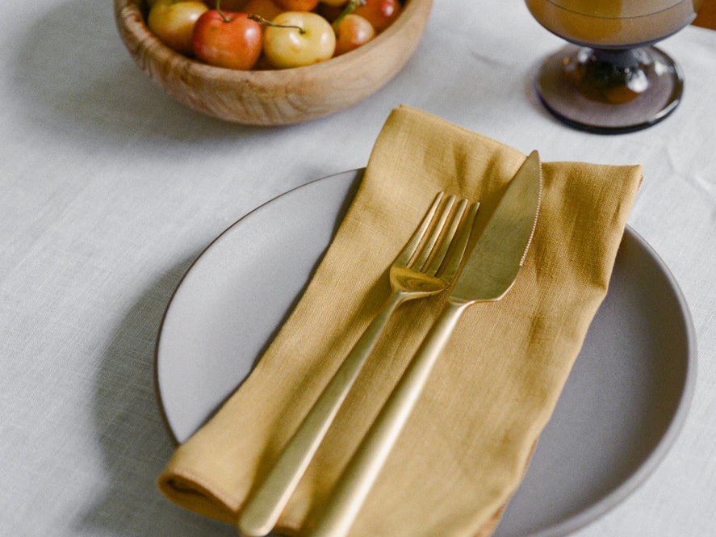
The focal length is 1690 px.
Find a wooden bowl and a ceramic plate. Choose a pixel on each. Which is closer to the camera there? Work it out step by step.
Wooden bowl: pixel (273, 84), depth ≈ 74.9 cm
Ceramic plate: pixel (588, 408), depth ≈ 64.4 cm
Compare the depths: 64.4 < 74.9
Closer to the camera: ceramic plate
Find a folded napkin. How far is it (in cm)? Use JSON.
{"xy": [463, 379], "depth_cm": 64.9}
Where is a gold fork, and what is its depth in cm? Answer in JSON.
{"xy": [405, 284], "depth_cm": 68.3}
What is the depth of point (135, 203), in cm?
76.3
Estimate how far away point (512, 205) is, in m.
0.702
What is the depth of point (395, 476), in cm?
61.5
